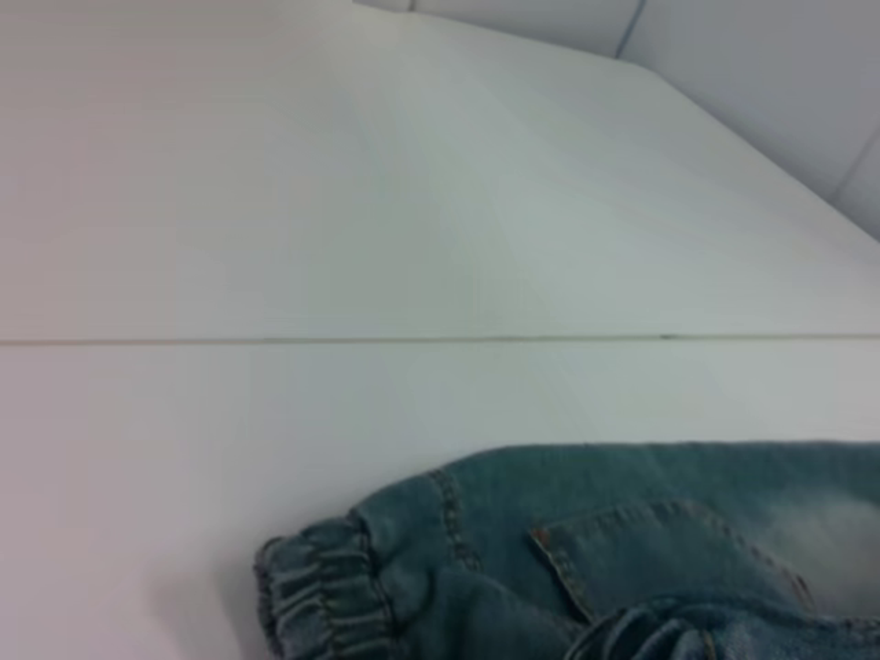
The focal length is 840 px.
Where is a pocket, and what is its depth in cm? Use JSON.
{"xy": [615, 557], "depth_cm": 37.2}
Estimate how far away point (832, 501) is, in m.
0.471
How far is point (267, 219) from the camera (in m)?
0.493
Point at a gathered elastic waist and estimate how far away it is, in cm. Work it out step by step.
Pixel: (325, 608)
Opposite edges: (258, 614), (378, 584)
Size in the image = √((378 − 258)² + (614 − 584)²) = 124 px
Physical size ≈ 4.5 cm
Depth = focal length × physical size / size in the image = 840 × 4.5 / 124 = 30.5 cm
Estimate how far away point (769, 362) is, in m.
0.593
